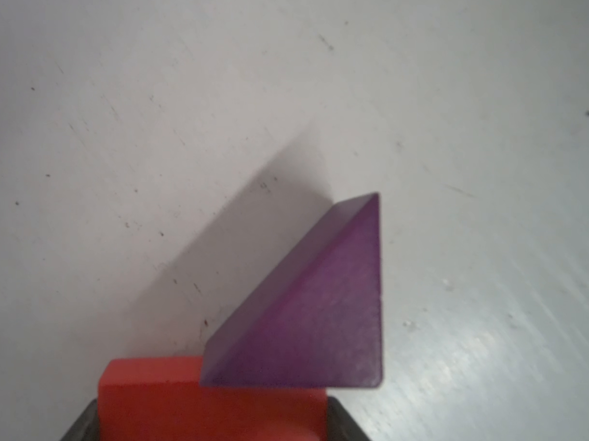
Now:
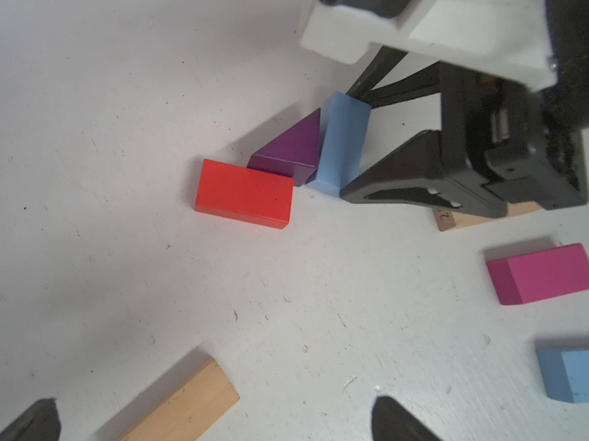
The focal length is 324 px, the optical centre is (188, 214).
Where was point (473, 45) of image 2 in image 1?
moved
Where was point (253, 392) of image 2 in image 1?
out of view
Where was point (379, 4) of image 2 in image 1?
moved
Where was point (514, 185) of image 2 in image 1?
moved
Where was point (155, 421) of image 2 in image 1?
out of view
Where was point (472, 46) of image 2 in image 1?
moved
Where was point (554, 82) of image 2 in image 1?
out of view
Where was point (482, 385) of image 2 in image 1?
out of view
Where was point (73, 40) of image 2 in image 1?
out of view
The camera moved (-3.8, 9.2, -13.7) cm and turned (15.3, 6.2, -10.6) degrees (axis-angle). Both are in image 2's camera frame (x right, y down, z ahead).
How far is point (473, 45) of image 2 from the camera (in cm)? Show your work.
In image 1: it moved, so can't triangulate
Depth ≈ 11.1 cm
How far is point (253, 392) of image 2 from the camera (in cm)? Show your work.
In image 1: out of view, so can't triangulate
Depth ≈ 18.6 cm
